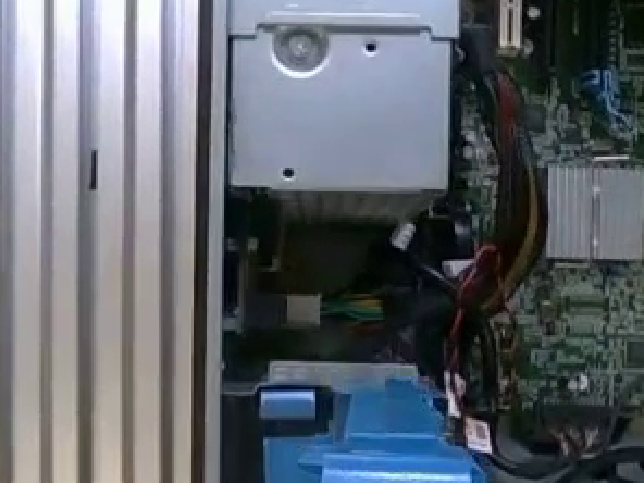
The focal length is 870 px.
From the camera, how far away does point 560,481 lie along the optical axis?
0.39 m

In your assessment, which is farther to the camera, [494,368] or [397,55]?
[494,368]

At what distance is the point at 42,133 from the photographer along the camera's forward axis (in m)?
0.42

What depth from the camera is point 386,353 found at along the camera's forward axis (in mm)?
341

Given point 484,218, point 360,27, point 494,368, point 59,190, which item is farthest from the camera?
point 59,190

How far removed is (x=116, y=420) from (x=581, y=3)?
0.29m

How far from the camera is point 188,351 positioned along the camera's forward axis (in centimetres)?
40.9

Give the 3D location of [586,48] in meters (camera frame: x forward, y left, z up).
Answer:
(0.394, -0.118, 0.085)

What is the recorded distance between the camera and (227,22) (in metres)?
0.25

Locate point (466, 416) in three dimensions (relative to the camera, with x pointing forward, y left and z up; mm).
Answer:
(338, -57, -70)

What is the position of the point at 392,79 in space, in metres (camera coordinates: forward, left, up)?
(0.250, -0.020, 0.046)

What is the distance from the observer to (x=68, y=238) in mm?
412

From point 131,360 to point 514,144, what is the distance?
0.20 meters

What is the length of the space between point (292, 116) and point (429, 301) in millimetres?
117

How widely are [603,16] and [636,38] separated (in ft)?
0.06

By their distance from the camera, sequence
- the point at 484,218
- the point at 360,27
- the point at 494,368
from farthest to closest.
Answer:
the point at 484,218 > the point at 494,368 > the point at 360,27

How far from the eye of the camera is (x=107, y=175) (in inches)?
16.37

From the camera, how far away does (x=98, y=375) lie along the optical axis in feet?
1.33

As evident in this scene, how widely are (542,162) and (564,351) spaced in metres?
0.09

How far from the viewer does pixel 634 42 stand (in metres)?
0.40

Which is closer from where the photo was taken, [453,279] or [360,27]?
[360,27]

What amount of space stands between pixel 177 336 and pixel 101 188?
0.261 feet
